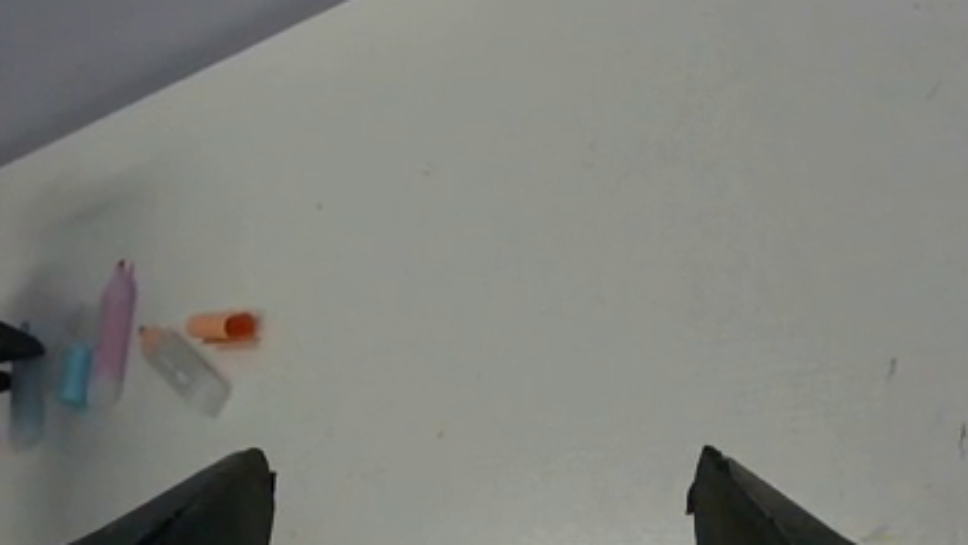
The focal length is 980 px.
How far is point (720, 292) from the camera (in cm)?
42.0
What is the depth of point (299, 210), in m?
0.598
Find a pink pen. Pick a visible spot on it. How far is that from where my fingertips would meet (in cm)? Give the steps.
Where the fingertips would meet: pixel (477, 477), depth ≈ 14.9 cm
Pink pen: pixel (120, 297), depth ≈ 67.2 cm
Forward = object depth − fingertip depth = 67.2 − 14.9 = 52.3 cm
Right of the fingertips ≈ -26.5 cm
Down from the fingertips ≈ -5.9 cm
Total distance = √(forward² + right² + down²) = √(52.3² + (-26.5)² + (-5.9)²) = 58.9 cm
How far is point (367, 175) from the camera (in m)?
0.571
